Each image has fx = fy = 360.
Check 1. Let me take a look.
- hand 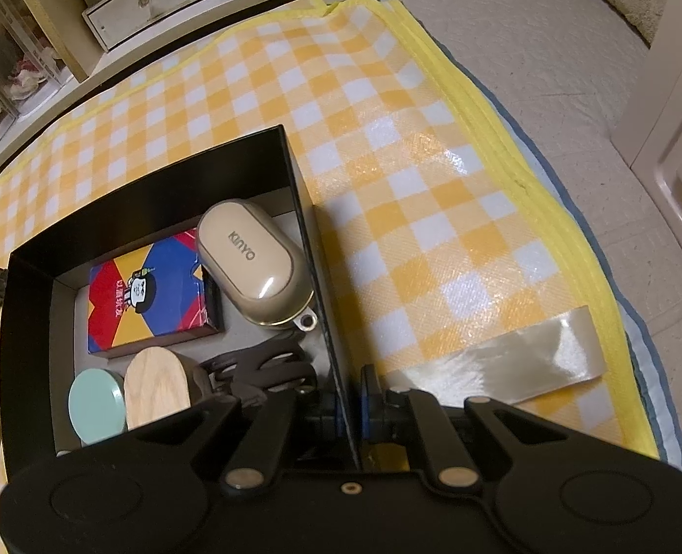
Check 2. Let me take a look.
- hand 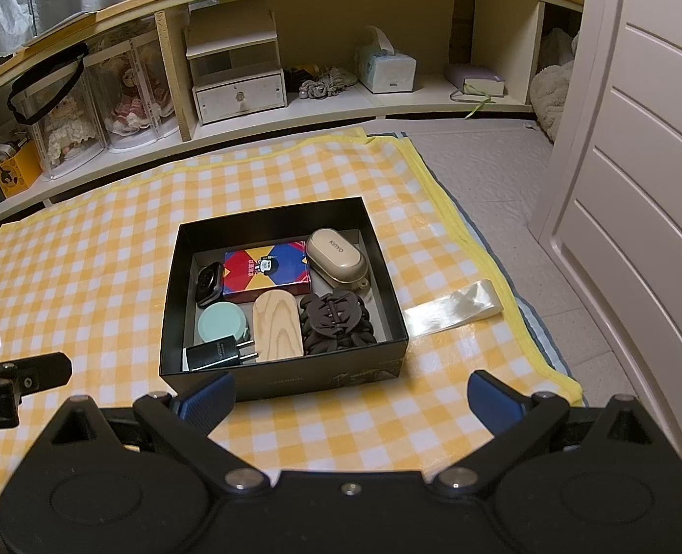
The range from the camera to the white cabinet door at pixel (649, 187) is 0.24m.
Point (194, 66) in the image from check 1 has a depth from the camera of 0.27m.
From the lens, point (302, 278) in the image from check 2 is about 0.36m away.
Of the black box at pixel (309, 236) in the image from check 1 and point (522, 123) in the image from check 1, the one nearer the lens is the black box at pixel (309, 236) in the image from check 1.
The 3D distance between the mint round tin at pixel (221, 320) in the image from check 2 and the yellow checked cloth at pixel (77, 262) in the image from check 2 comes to 0.26m.
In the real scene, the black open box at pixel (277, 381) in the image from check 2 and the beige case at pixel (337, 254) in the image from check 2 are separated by 0.14m, point to point.
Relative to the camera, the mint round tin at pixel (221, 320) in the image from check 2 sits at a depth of 0.34m.
